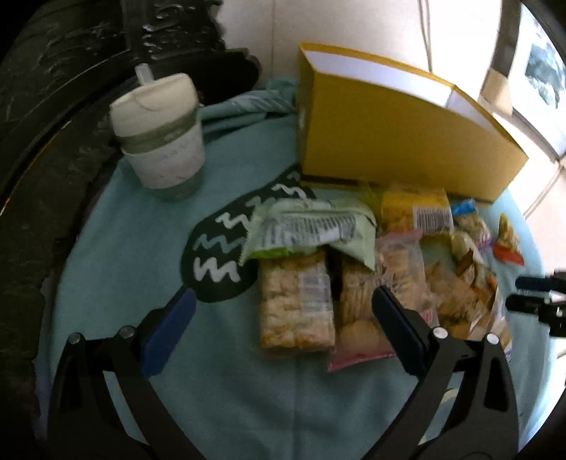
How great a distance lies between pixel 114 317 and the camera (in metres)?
0.133

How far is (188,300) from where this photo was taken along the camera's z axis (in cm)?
9.8

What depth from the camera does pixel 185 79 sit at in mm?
139

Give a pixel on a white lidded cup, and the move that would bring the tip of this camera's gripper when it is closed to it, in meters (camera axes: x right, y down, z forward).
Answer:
(162, 138), offset (-0.095, -0.104, 0.014)

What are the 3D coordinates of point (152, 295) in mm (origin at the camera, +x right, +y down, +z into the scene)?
(-108, 58, 151)

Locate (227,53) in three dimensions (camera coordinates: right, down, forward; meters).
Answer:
(-0.079, -0.248, 0.234)

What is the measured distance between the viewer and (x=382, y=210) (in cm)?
17.2

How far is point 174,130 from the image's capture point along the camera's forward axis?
5.81 inches

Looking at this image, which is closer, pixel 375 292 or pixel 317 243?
pixel 375 292

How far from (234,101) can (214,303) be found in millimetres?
248

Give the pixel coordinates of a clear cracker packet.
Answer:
(294,304)

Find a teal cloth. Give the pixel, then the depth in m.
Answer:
[123, 248], 0.171 m

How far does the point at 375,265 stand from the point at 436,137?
0.134 meters

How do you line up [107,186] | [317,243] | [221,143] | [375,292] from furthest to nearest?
[221,143] > [107,186] > [317,243] > [375,292]

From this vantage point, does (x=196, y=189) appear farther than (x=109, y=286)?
Yes

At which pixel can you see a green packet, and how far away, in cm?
(311, 229), 14.3 cm

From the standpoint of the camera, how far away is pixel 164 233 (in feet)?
0.613

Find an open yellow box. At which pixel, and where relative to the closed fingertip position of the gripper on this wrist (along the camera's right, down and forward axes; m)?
[400, 141], offset (0.105, -0.110, 0.033)

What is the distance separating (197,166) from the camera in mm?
196

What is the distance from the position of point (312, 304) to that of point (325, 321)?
14 mm

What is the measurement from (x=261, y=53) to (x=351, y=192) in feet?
0.975

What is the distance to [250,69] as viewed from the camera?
26.0 centimetres
